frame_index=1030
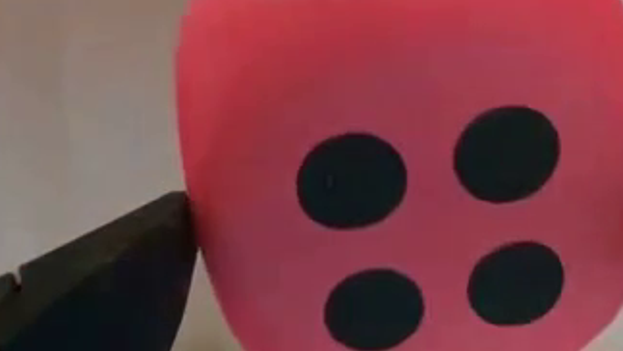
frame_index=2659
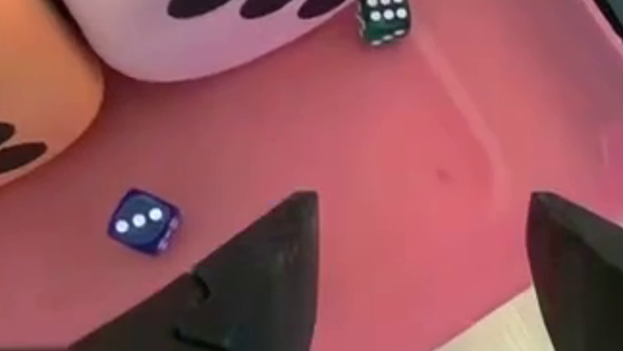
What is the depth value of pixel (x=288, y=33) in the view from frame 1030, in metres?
Its depth is about 0.086m.
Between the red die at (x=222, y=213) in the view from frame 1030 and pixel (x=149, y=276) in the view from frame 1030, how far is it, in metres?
I'd say 0.013m.
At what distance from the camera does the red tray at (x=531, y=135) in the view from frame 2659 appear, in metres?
0.187m or so.
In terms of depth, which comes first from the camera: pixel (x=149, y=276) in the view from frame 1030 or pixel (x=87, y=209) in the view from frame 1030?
Pixel (x=149, y=276) in the view from frame 1030.
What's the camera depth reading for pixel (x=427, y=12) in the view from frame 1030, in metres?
Roughly 0.084m from the viewpoint.
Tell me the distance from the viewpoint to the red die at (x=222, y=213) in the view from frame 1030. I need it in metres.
The camera is 0.097m from the red die at (x=222, y=213) in the view from frame 1030.
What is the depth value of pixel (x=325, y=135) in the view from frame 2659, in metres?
About 0.185m from the camera.
